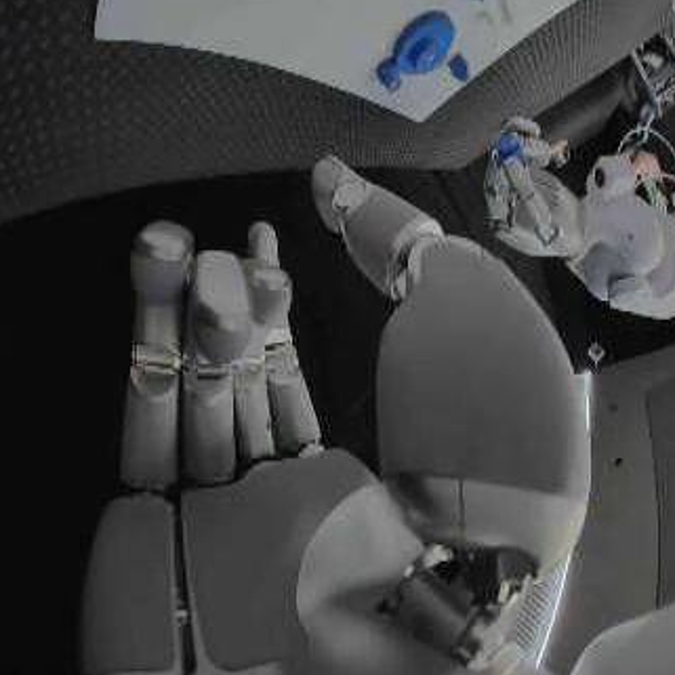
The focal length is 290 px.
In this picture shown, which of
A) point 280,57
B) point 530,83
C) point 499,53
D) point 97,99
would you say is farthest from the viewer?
point 530,83

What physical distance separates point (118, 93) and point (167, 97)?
3.6 centimetres

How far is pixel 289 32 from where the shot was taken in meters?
0.142

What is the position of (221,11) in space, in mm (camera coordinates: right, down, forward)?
(-65, -145, 107)

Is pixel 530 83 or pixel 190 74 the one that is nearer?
pixel 190 74

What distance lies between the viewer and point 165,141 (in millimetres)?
182

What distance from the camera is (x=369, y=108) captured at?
279mm

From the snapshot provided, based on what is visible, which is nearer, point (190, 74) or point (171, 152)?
point (190, 74)

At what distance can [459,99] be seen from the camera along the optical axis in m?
0.334

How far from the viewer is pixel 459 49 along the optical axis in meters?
0.217

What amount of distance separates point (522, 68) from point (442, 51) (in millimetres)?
246

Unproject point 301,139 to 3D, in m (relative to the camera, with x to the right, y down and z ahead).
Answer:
(-0.039, -0.176, 0.283)

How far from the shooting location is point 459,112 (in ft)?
1.230

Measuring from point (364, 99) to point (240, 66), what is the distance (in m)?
0.153

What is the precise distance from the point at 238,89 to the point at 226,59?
30 mm

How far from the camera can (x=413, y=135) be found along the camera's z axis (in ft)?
1.306

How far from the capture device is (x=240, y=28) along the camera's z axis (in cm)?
12.4

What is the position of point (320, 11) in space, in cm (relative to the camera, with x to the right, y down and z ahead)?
(-0.9, -17.0, 13.5)

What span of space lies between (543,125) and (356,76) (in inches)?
54.55

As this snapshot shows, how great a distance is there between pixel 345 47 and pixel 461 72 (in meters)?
0.142

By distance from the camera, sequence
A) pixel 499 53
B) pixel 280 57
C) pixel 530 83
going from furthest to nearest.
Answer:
pixel 530 83 → pixel 499 53 → pixel 280 57

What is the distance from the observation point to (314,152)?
1.060 feet
